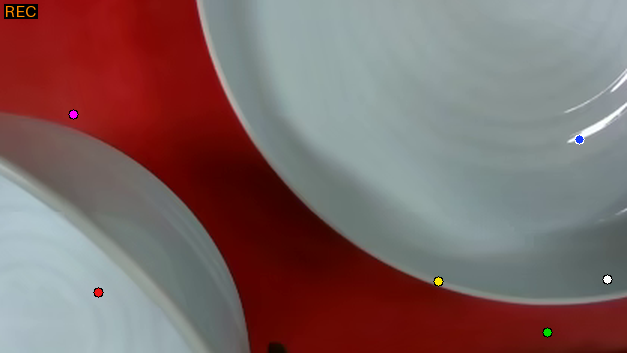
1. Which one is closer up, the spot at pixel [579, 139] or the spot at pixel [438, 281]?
the spot at pixel [438, 281]
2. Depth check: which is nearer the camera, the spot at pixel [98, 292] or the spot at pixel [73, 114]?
the spot at pixel [98, 292]
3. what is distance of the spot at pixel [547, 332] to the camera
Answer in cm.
about 15.4 centimeters
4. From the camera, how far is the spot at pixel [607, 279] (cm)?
about 13.6 centimeters
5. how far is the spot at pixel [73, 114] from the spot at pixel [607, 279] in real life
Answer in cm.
about 15.5 centimeters
